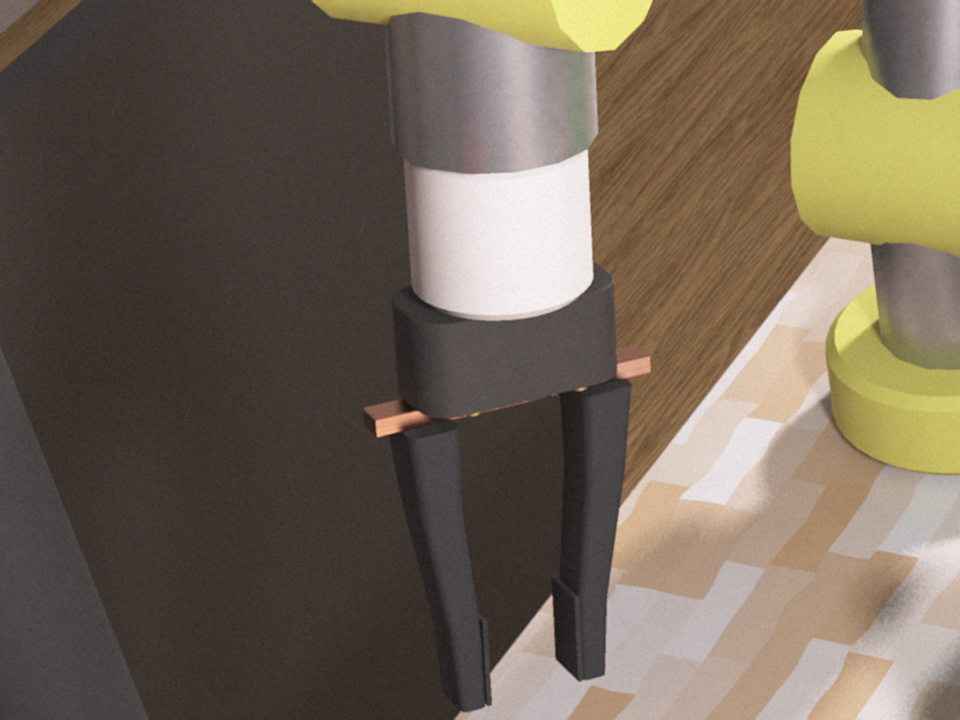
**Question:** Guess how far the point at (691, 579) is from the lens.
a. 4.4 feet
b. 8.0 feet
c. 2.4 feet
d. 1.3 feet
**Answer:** a.

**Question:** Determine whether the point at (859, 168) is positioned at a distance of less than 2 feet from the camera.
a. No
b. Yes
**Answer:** a.

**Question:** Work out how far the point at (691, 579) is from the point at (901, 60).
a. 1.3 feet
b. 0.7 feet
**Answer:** b.

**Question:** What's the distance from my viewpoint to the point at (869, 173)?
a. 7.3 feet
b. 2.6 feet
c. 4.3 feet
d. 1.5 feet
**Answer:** c.

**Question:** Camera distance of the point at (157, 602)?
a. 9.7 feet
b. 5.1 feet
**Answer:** b.

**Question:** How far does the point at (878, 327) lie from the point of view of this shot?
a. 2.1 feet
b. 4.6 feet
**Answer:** b.

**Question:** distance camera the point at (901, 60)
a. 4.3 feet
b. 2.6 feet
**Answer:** a.

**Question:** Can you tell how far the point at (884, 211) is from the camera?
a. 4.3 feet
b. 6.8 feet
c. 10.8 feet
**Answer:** a.

